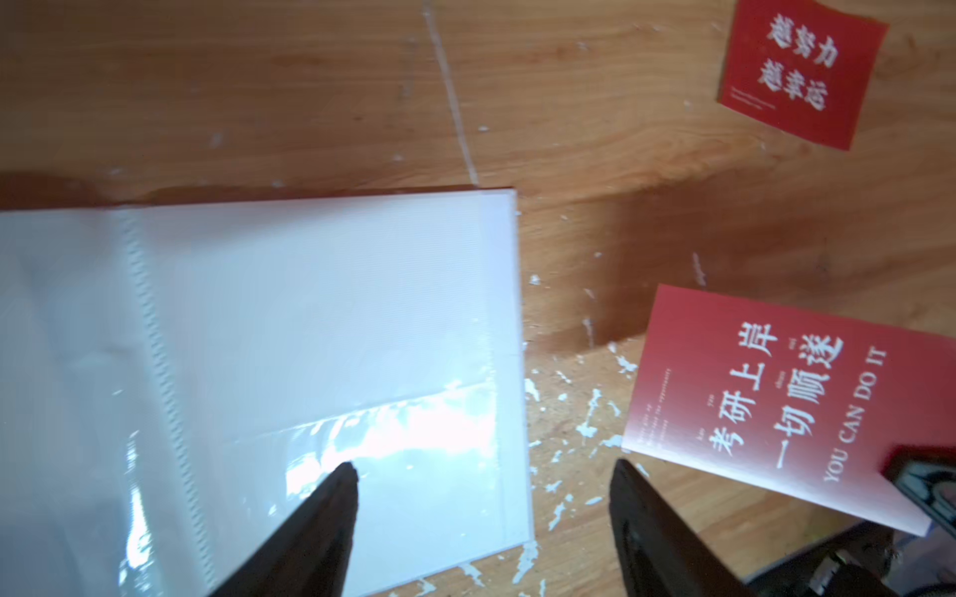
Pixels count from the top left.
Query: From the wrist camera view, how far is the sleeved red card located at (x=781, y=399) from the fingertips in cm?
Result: 18.3 cm.
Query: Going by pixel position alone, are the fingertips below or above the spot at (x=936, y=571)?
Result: Above.
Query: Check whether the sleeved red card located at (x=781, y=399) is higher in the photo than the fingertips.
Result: Yes.
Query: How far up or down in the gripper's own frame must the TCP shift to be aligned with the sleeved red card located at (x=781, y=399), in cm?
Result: Down: 4.1 cm.
